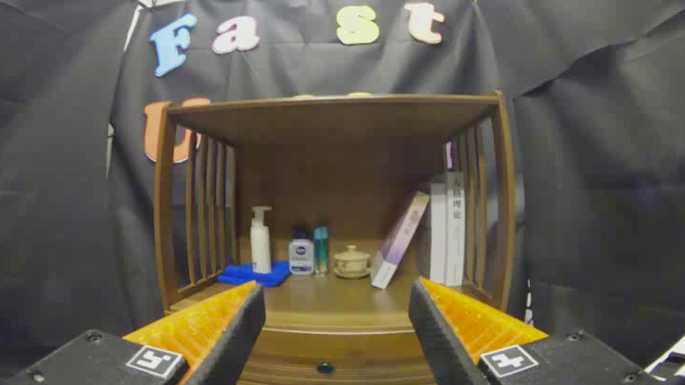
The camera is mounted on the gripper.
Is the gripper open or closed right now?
The gripper is open, with a wide gap between its two fingers.
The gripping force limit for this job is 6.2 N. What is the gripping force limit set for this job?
6.2 N
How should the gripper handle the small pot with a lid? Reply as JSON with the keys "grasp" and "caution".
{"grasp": "hold the body gently from both sides and keep it upright", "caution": "the lid may be loose, so avoid tilting or squeezing hard"}
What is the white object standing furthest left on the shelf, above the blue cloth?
A white pump bottle
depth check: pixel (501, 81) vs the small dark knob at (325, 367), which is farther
pixel (501, 81)
